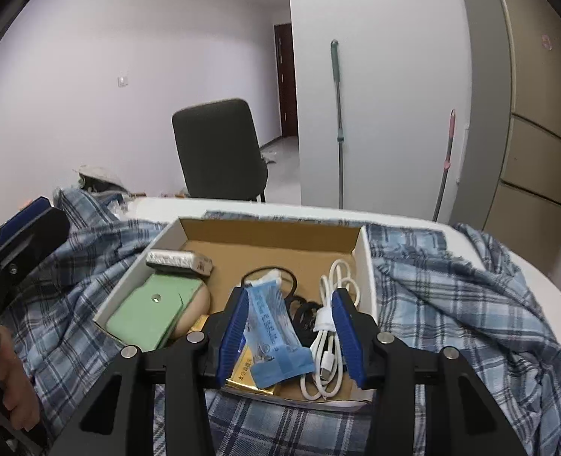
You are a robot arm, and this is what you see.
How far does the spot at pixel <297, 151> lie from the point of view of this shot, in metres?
It's roughly 3.367 metres from the lens.
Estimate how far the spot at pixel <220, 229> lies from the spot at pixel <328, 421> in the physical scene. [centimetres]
24.4 centimetres or so.
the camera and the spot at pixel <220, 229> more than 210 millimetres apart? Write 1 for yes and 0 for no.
1
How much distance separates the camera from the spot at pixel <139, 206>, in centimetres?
The spot at pixel <139, 206> sits about 45.1 centimetres away.
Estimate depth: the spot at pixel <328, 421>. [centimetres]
I'd say 12.2 centimetres.
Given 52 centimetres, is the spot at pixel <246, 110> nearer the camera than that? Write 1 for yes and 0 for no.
0
